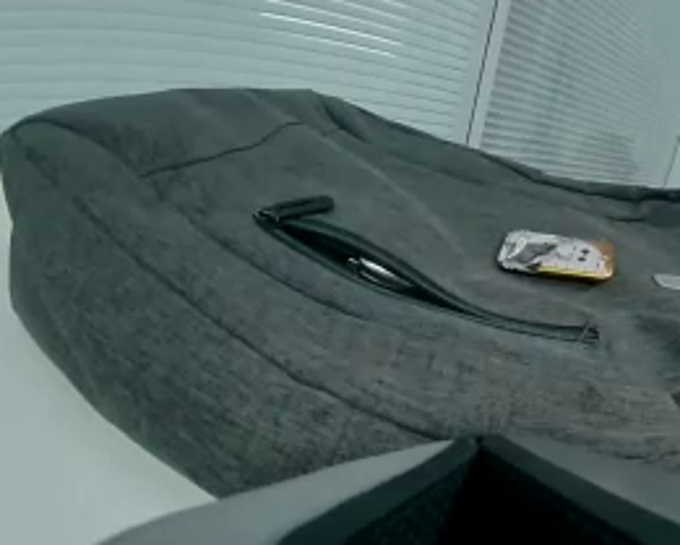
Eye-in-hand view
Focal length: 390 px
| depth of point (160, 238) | 14.3 centimetres |
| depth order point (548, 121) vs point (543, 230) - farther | point (548, 121) |
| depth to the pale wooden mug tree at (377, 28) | not found |
